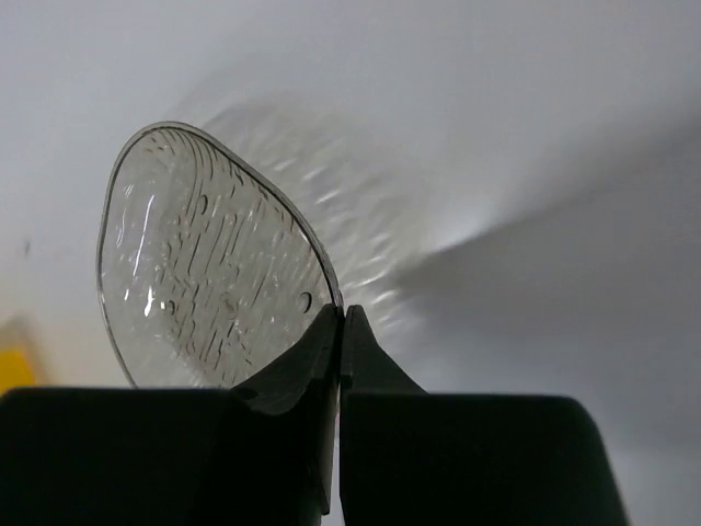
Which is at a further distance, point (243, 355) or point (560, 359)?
point (243, 355)

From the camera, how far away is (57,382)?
12.35 inches

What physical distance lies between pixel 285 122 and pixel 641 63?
0.406 ft

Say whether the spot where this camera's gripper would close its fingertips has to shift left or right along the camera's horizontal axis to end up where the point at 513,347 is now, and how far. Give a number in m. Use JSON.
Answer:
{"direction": "right", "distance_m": 0.059}

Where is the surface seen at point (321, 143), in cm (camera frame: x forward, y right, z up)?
(17.0, -1.5, 4.6)

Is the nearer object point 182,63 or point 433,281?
point 433,281

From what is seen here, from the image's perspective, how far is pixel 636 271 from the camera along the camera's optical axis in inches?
4.99

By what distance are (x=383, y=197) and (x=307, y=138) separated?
0.041 meters

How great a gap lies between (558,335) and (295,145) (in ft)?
0.401

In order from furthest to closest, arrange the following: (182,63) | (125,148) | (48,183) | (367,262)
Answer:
(48,183) > (125,148) > (182,63) > (367,262)

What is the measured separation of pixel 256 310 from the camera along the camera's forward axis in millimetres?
180

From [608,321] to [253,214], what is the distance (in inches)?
5.27

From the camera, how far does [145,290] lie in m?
0.211

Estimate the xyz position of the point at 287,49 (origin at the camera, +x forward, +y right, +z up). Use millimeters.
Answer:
(170, -29, 84)

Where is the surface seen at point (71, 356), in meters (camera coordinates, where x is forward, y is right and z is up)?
(0.297, -0.202, -0.068)

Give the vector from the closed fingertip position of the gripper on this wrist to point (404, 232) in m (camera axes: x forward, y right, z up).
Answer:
(0.011, 0.022, 0.029)

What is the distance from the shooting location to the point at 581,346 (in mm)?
138

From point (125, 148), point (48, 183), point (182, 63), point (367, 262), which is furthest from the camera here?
point (48, 183)

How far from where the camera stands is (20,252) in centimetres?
30.5

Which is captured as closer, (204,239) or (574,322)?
(574,322)

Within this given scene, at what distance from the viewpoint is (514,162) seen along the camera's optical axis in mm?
138

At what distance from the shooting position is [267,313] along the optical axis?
178 mm

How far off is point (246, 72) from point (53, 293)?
0.224 metres

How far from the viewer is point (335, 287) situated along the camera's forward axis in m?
0.174

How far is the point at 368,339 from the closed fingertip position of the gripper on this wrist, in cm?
4.2

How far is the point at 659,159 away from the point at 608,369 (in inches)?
2.57

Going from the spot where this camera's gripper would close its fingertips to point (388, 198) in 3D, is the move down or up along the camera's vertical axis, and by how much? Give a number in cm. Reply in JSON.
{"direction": "up", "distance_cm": 4.2}
